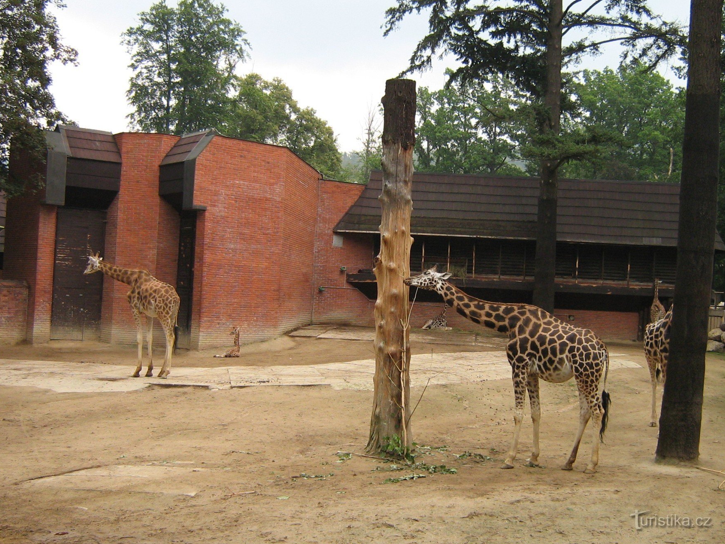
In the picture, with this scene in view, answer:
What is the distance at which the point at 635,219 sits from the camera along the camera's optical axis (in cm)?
2336

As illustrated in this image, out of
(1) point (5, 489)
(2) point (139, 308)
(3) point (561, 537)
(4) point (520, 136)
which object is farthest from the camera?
(4) point (520, 136)

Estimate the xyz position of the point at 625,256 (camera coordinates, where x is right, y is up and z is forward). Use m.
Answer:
(9.96, 0.60, 23.36)

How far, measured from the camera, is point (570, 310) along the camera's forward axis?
24.0 meters

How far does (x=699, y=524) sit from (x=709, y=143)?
16.4ft

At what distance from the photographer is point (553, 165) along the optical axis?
20.6 meters

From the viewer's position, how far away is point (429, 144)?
50.3m

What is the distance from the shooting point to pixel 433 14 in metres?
21.2

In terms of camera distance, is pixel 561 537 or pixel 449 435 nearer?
pixel 561 537

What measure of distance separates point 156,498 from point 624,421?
8.43 meters

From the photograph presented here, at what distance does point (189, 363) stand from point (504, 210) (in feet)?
44.5

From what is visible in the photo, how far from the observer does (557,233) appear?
2297 cm

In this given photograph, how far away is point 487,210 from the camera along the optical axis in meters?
24.3

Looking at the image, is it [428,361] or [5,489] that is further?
[428,361]

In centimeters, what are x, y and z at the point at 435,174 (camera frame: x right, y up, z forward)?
(301, 402, 2575)

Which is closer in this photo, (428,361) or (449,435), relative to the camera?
(449,435)

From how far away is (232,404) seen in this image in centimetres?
1139

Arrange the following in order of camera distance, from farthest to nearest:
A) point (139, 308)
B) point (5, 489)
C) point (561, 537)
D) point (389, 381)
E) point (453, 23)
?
1. point (453, 23)
2. point (139, 308)
3. point (389, 381)
4. point (5, 489)
5. point (561, 537)

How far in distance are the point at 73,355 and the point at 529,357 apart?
14.5 metres

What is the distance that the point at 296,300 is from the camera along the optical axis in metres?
22.7

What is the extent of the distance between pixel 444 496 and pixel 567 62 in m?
20.4

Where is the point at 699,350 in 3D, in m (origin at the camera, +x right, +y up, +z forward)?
(4.26, -0.99, 7.76)

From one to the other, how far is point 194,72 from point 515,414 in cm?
4118
